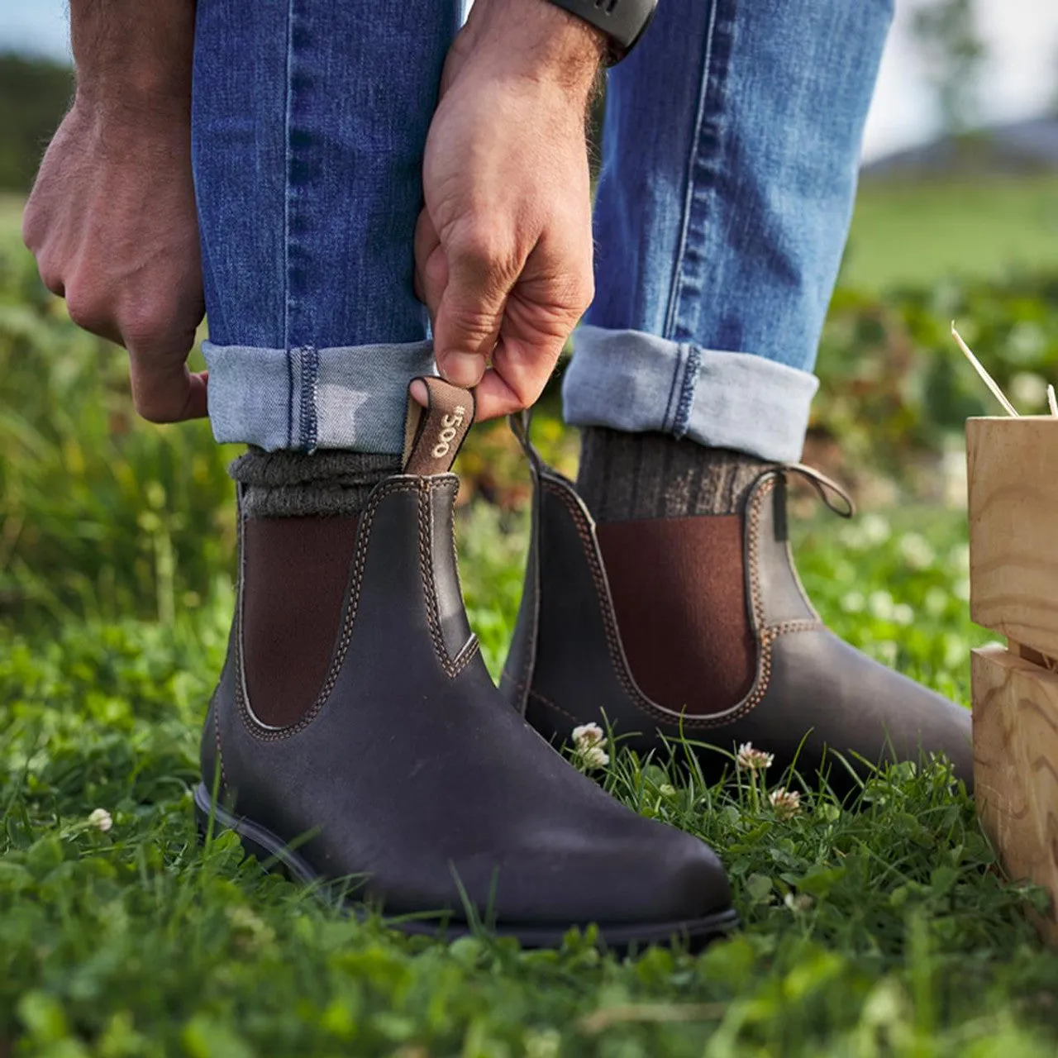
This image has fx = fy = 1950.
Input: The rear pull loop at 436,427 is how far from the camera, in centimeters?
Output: Estimated at 92 cm.
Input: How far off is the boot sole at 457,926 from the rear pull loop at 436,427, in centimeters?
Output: Approximately 23 cm.
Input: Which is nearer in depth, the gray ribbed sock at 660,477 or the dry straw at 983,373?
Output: Closer: the dry straw
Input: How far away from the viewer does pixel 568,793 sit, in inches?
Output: Close to 35 in.
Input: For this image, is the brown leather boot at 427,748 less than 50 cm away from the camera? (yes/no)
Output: no
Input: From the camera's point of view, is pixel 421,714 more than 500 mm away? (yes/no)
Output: yes
